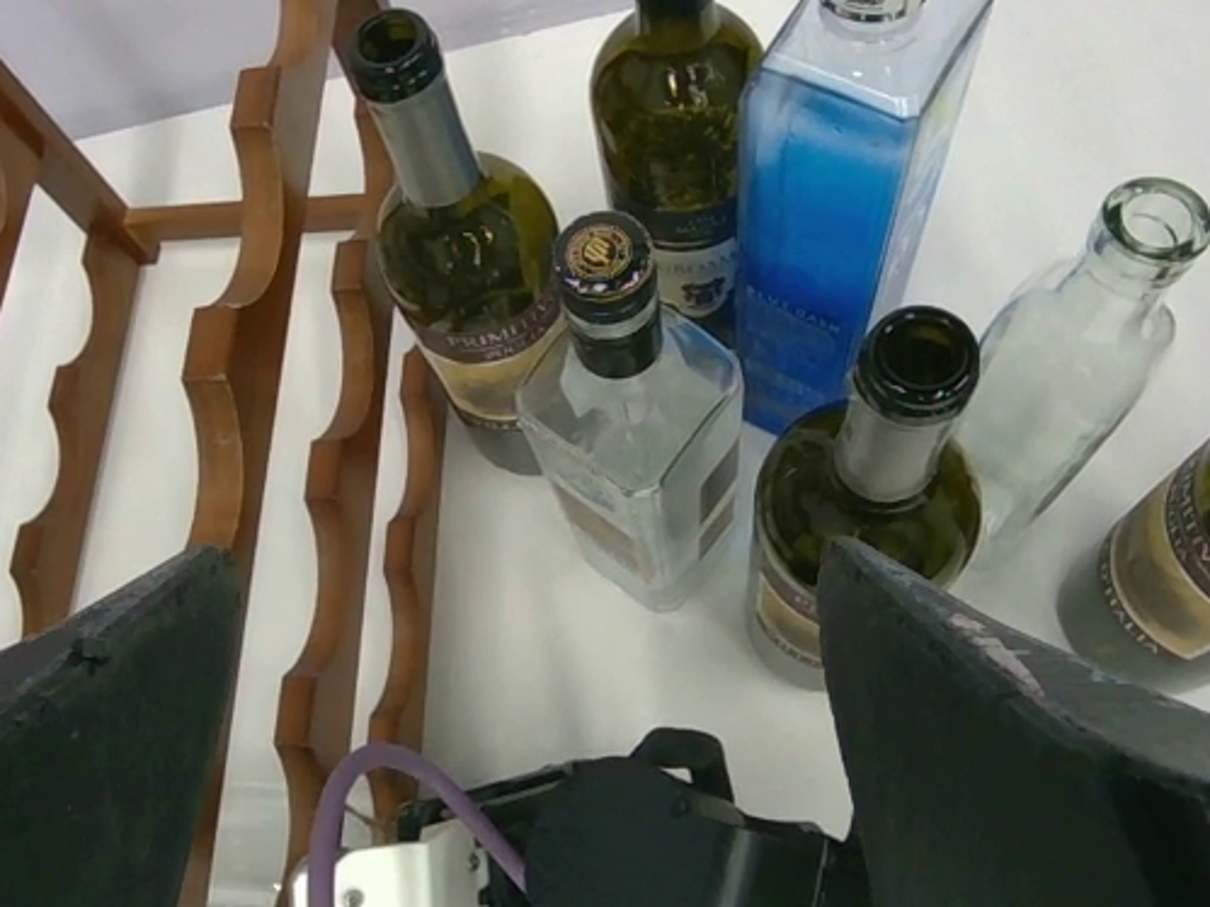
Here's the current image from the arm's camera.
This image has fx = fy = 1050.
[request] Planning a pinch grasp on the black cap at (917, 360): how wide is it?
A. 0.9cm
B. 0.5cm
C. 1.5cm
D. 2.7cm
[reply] D. 2.7cm
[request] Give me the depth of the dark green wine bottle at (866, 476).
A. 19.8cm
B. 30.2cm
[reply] B. 30.2cm
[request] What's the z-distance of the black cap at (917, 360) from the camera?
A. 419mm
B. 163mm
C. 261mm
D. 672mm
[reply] C. 261mm
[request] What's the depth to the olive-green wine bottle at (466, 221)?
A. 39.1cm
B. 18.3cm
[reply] A. 39.1cm
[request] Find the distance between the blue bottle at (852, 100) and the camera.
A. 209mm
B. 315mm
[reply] B. 315mm
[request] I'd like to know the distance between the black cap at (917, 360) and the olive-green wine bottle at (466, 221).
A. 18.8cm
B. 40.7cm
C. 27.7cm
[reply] A. 18.8cm
